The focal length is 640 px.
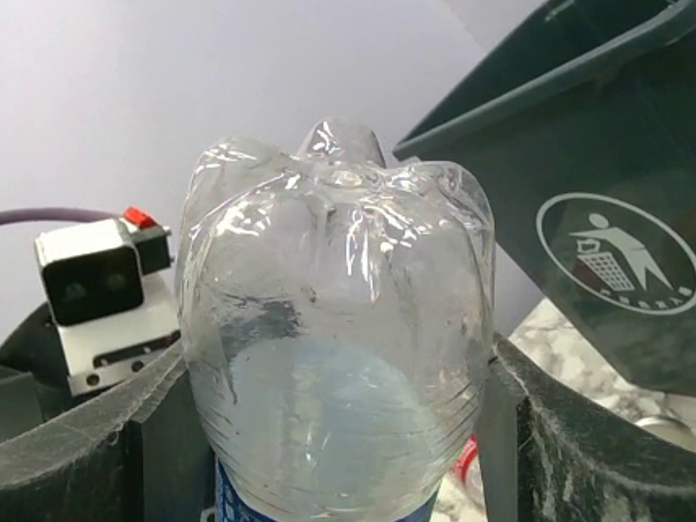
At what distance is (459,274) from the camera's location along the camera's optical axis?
119mm

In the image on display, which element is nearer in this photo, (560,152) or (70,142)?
(560,152)

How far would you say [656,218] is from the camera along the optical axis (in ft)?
1.356

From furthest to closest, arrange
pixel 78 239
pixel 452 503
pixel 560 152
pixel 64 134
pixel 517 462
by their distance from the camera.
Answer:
pixel 64 134
pixel 452 503
pixel 560 152
pixel 78 239
pixel 517 462

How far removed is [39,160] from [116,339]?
1.730 feet

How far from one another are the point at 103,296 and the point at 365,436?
0.223 metres

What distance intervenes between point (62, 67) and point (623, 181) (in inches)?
25.31

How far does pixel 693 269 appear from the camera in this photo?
1.396ft

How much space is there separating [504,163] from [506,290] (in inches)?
19.50

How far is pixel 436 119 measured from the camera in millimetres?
592

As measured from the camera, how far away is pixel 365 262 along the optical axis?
0.111 meters

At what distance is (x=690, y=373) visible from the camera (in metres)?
0.534

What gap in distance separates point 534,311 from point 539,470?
858 mm

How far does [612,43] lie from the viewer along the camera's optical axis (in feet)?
1.097

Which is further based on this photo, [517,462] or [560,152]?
[560,152]

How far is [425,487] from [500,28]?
0.841 metres

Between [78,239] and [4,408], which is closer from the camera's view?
[4,408]

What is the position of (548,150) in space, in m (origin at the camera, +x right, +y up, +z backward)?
(0.137, 0.076, -0.429)

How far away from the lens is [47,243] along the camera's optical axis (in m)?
0.288

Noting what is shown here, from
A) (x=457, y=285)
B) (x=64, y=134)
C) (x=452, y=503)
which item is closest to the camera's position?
(x=457, y=285)

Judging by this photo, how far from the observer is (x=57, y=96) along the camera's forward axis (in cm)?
75.3

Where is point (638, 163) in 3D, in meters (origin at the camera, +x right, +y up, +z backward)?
(0.181, 0.061, -0.388)

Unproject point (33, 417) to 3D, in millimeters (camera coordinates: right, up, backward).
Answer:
(-130, -64, -268)
